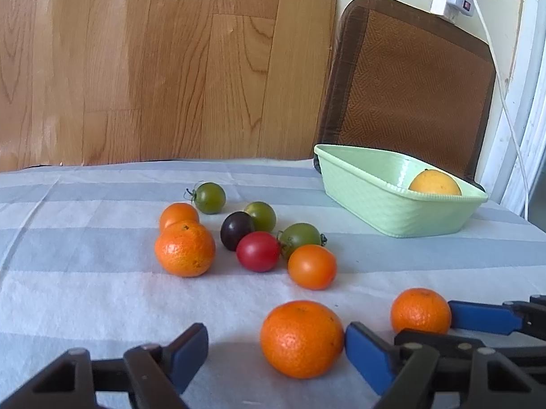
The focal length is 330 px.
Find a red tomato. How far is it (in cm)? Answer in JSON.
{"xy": [259, 250], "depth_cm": 21.9}
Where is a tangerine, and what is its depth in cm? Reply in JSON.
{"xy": [301, 335], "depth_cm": 14.5}
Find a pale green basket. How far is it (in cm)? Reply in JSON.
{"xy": [368, 181], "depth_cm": 29.8}
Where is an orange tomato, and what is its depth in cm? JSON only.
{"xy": [179, 212], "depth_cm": 23.7}
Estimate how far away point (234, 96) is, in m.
0.443
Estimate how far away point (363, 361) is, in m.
0.125
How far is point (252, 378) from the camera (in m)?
0.153
